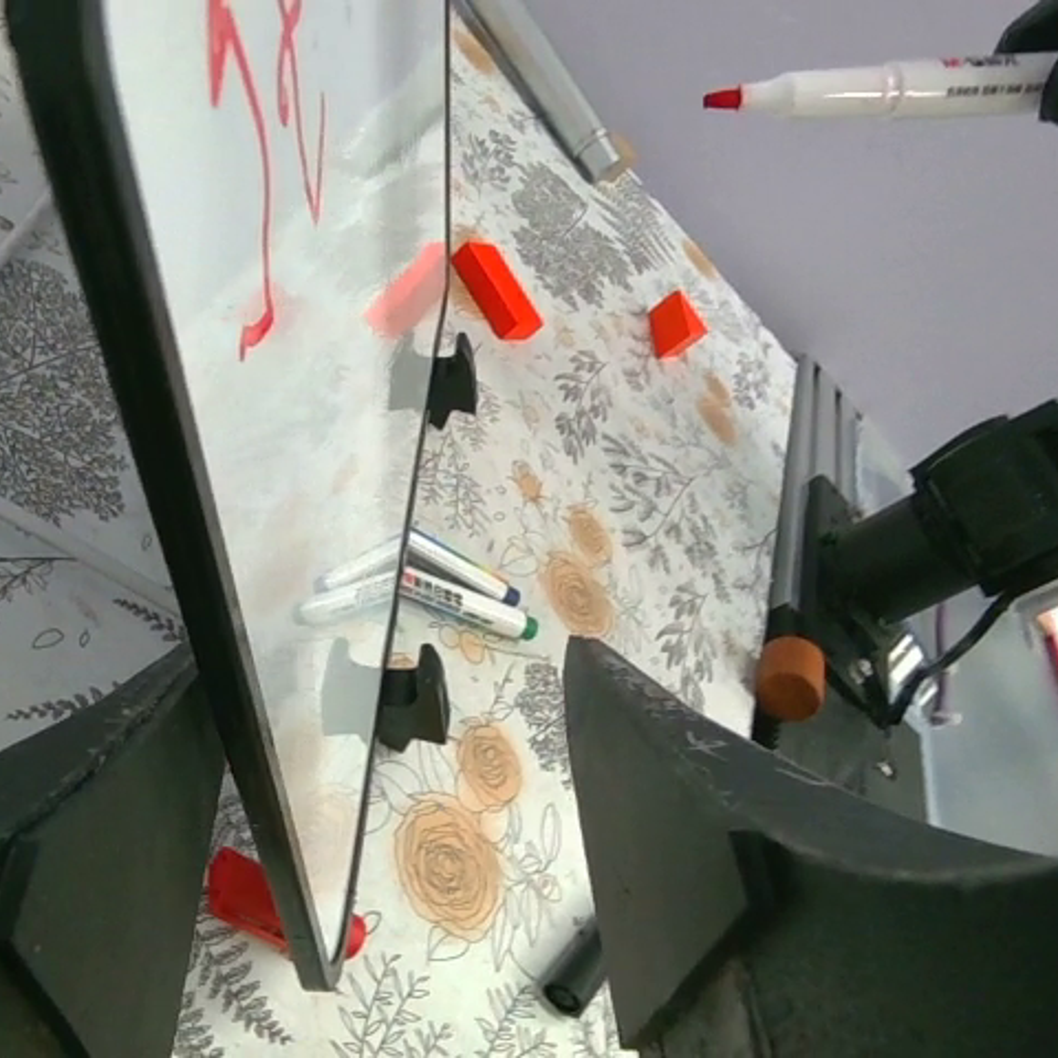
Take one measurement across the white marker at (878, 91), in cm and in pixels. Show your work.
Real span: about 6.3 cm
Edges: (704, 101), (1045, 82)
Span in the image = sqrt((1045 - 704)^2 + (101 - 82)^2) = 342 px
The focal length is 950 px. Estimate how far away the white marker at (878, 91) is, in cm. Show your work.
Depth = focal length * real span / span in the image = 950 * 6.3 / 342 = 17.5 cm
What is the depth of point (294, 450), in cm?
12.8
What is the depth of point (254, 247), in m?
0.102
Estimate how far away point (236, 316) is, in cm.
9.7
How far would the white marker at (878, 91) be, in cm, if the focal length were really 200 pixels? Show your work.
Depth = focal length * real span / span in the image = 200 * 6.3 / 342 = 3.7 cm
